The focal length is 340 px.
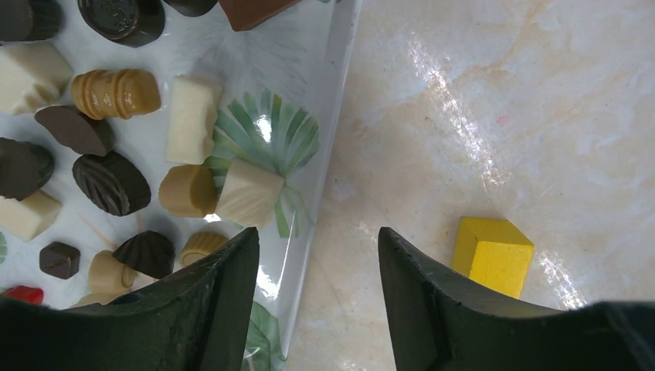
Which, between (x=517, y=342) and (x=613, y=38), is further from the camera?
(x=613, y=38)

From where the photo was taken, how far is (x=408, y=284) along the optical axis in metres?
0.10

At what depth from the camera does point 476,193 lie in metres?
0.16

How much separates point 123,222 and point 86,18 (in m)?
0.10

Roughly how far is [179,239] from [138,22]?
0.11m

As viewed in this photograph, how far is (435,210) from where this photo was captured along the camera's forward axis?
16.6cm

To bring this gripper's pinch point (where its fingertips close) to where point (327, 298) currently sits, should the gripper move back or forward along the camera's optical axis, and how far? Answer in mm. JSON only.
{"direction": "forward", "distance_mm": 39}

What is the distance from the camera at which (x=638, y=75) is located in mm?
140

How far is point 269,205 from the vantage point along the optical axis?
0.513 feet

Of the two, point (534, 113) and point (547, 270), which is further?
point (547, 270)

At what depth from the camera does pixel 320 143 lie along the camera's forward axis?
14.7 cm

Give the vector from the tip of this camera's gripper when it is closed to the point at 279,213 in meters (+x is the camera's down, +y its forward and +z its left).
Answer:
(-0.008, 0.014, 0.019)

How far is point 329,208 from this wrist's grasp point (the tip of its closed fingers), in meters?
0.02

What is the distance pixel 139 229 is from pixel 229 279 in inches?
4.29

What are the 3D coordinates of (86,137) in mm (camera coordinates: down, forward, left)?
(-22, 149, 109)

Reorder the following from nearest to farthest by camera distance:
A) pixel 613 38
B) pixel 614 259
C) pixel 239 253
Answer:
pixel 239 253 → pixel 613 38 → pixel 614 259

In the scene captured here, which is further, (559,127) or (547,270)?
(547,270)

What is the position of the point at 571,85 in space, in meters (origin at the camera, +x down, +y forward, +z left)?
(-0.044, 0.143, -0.105)

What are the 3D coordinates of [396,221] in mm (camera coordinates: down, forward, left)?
(17, 169, -35)

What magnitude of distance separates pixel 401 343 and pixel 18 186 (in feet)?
0.60

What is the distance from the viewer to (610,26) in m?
0.14

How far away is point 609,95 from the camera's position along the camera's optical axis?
0.14 meters

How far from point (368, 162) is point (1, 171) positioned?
17.0 cm

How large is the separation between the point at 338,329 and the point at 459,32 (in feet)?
0.55

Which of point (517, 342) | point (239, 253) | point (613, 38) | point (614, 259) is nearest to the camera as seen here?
point (517, 342)

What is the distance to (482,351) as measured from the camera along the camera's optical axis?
0.05 meters

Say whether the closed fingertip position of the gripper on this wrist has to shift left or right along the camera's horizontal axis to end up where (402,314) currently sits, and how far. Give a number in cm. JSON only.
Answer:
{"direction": "right", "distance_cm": 2.7}
